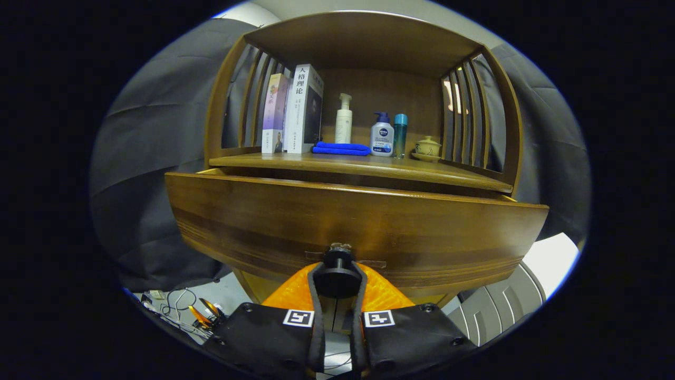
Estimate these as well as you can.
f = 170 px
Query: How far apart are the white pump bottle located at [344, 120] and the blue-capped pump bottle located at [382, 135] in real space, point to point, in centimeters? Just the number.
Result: 10.7
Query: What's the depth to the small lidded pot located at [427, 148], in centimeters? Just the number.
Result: 40.2
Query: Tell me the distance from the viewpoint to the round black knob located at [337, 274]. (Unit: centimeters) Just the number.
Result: 11.0
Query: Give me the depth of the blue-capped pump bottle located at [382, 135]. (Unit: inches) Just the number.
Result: 15.6
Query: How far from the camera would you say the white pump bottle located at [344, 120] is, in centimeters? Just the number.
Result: 40.3
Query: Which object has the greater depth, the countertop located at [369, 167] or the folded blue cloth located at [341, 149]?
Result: folded blue cloth
